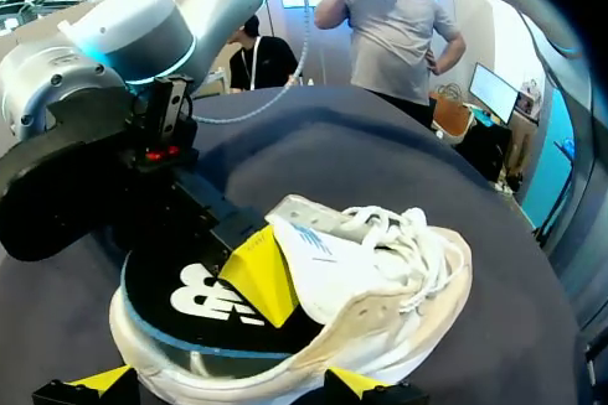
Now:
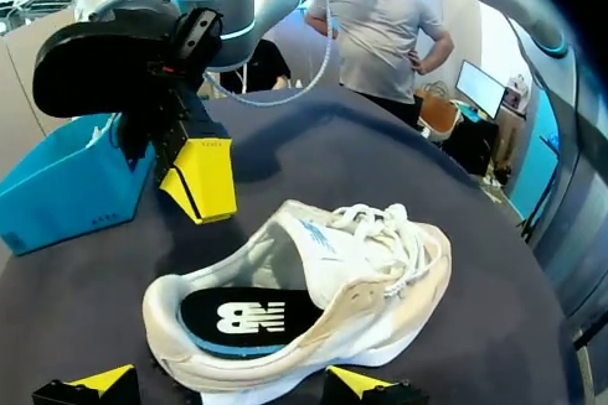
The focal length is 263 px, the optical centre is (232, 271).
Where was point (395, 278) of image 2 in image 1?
[412, 291]
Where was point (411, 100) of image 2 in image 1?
[426, 102]
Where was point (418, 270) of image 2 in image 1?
[439, 283]
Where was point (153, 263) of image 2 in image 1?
hidden
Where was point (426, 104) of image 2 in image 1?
[439, 106]
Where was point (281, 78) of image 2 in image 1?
[292, 76]
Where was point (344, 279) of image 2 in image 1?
[349, 291]
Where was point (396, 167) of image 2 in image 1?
[413, 167]
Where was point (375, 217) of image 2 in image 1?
[389, 222]
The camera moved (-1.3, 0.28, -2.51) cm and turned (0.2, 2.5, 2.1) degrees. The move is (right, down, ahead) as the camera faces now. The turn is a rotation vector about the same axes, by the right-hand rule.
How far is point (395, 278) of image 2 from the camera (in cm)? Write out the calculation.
Same point in image 1: (412, 291)
Lens distortion: too large to triangulate
Estimated depth ~ 13.6 cm
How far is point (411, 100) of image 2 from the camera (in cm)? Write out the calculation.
Same point in image 1: (426, 102)
Lens distortion: too large to triangulate
Estimated depth ~ 69.9 cm
